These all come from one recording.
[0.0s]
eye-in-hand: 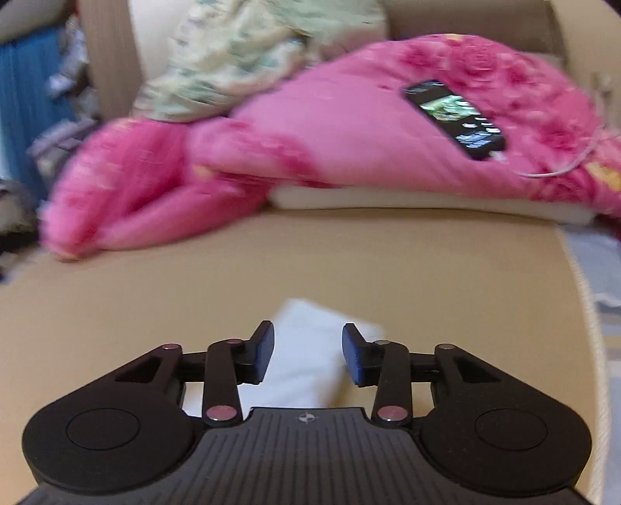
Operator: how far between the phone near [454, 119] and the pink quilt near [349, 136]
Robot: As the crow flies, the phone near [454, 119] to the pink quilt near [349, 136] is 15.3 cm.
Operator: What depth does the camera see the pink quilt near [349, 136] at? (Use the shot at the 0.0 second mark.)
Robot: Looking through the camera, the pink quilt near [349, 136] is about 38.8 cm away.
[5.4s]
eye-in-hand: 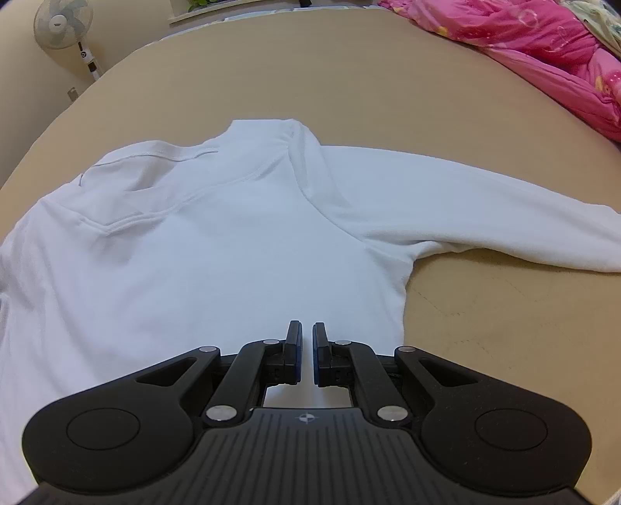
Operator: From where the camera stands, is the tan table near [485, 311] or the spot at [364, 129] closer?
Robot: Comparing the tan table near [485, 311] with the spot at [364, 129], the nearer to the camera is the tan table near [485, 311].
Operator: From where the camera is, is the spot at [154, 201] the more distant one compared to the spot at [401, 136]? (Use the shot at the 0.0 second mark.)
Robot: Yes.
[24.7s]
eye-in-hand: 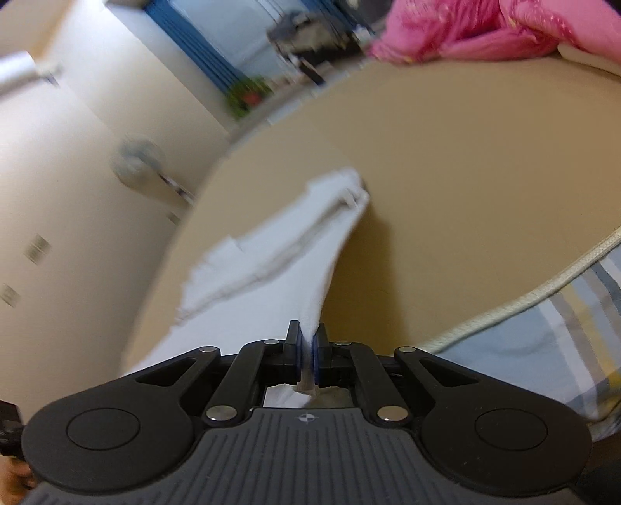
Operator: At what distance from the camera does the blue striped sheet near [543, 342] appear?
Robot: The distance between the lens and the blue striped sheet near [543, 342] is 19.8 cm.
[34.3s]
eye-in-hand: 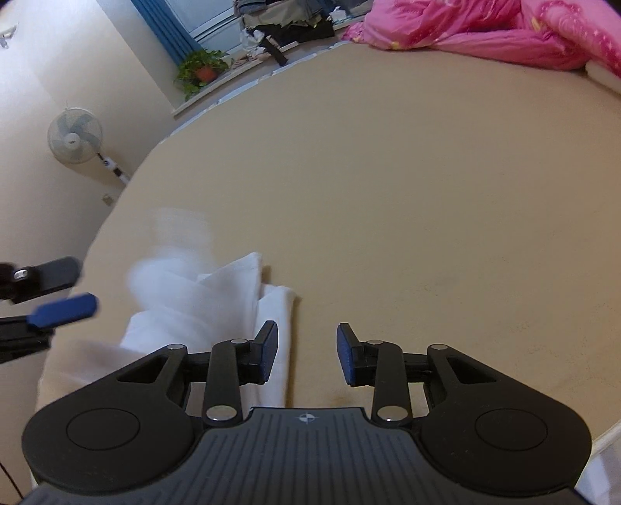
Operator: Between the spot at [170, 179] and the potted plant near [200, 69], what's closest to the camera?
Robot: Between the potted plant near [200, 69] and the spot at [170, 179], the nearer to the camera turns out to be the spot at [170, 179].
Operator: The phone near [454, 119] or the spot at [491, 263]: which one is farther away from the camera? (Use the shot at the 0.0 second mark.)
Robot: Comparing how far the phone near [454, 119] and the spot at [491, 263] are from the camera, the farther is the phone near [454, 119].
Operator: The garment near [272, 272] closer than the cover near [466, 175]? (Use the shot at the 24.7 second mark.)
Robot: No.
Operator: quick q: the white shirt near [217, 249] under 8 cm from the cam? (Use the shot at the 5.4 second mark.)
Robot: No.
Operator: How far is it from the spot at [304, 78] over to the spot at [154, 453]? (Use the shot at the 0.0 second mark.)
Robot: Taking depth into account, the spot at [304, 78] and the spot at [154, 453] are 55.4 cm apart.
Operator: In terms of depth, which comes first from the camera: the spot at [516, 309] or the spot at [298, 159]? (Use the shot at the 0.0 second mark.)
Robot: Between the spot at [516, 309] and the spot at [298, 159], the one more in the foreground is the spot at [516, 309].
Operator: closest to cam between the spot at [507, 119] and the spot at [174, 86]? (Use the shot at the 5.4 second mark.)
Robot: In the depth comparison of the spot at [507, 119] and the spot at [174, 86], the closer one is the spot at [507, 119].
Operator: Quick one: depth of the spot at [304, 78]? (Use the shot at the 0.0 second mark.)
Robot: Looking through the camera, the spot at [304, 78] is about 45.7 cm away.
